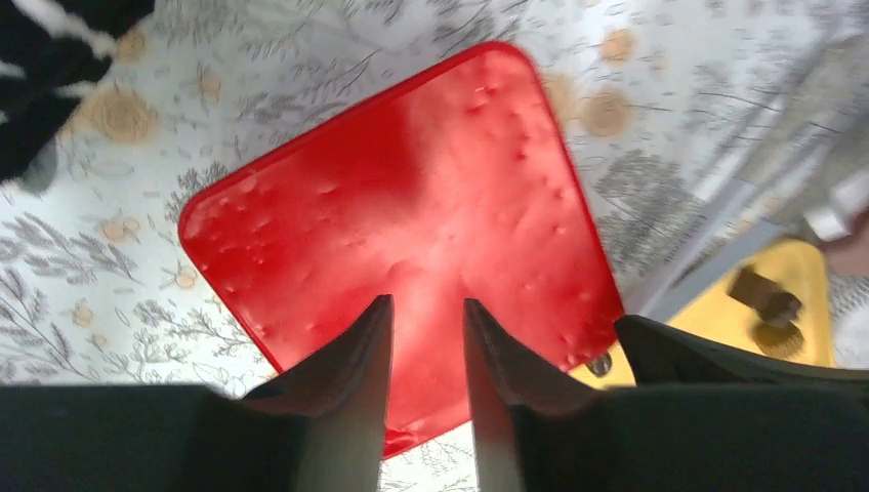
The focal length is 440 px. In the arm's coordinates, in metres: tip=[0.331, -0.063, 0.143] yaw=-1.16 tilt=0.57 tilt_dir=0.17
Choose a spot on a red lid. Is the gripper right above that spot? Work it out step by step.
Red lid: at (417, 204)
Spot straight below the gripper: (409, 243)
Gap right in the picture ≈ 0.004 m
Gap up in the picture ≈ 0.020 m
Picture right, in the arm's axes = (cos(yaw), sin(yaw)) = (cos(-1.16), sin(-1.16)) = (0.399, -0.917)
Picture up, in the arm's axes = (-sin(yaw), cos(yaw)) = (0.917, 0.399)
Move = gap right * picture right + gap up * picture up = 0.004 * (0.399, -0.917) + 0.020 * (0.917, 0.399) = (0.020, 0.004) m
Target = tip + move = (0.331, -0.063) + (0.020, 0.004) = (0.351, -0.059) m
Distance to move = sqrt(0.020^2 + 0.004^2) = 0.02040 m
Lined up (within 0.02 m)? 0.02040 >= 0.02, so no
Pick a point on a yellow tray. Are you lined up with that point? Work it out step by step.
Yellow tray: at (716, 318)
Spot straight below the gripper: (409, 243)
Gap right in the picture ≈ 0.242 m
Gap up in the picture ≈ -0.089 m
Picture right, in the arm's axes = (cos(yaw), sin(yaw)) = (cos(-1.16), sin(-1.16)) = (0.399, -0.917)
Picture up, in the arm's axes = (-sin(yaw), cos(yaw)) = (0.917, 0.399)
Move = gap right * picture right + gap up * picture up = 0.242 * (0.399, -0.917) + (-0.089) * (0.917, 0.399) = (0.015, -0.257) m
Target = tip + move = (0.331, -0.063) + (0.015, -0.257) = (0.346, -0.320) m
Distance to move = sqrt(0.015^2 + (-0.257)^2) = 0.257 m
Lined up (within 0.02 m)? 0.257 >= 0.02, so no
